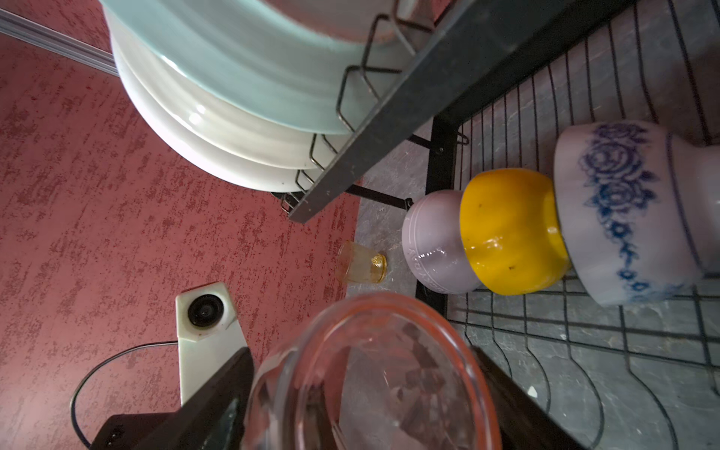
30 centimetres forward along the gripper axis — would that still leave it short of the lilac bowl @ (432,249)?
No
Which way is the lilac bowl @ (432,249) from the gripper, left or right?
right
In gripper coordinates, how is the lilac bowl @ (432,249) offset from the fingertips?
Right by 8.0 centimetres, then down by 5.4 centimetres, then forward by 15.2 centimetres
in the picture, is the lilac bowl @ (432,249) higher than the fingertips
Yes
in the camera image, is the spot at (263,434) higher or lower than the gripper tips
Lower
